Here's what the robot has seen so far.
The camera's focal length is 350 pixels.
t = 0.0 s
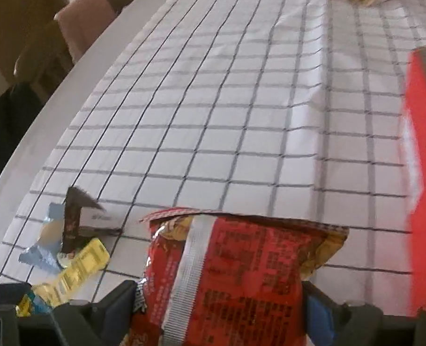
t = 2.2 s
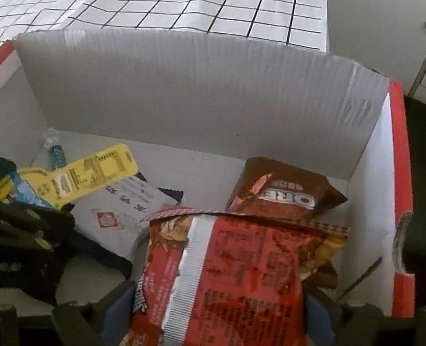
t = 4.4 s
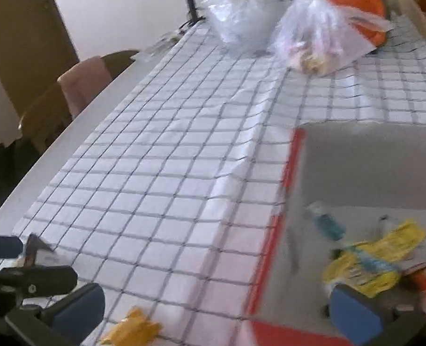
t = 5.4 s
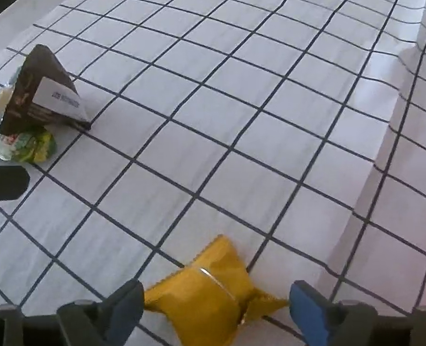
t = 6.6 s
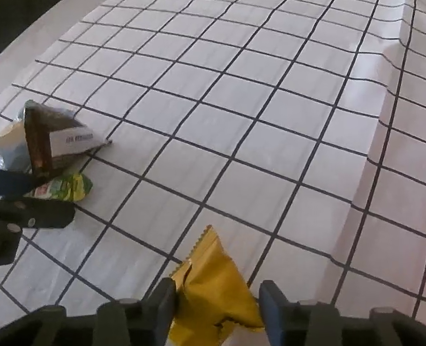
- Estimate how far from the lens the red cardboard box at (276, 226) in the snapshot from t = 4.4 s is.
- 24.8 cm, roughly.
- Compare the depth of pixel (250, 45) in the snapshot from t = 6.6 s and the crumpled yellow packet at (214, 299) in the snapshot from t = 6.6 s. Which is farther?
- Pixel (250, 45) in the snapshot from t = 6.6 s sits farther back.
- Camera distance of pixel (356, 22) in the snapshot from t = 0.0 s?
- That's 49.9 cm.
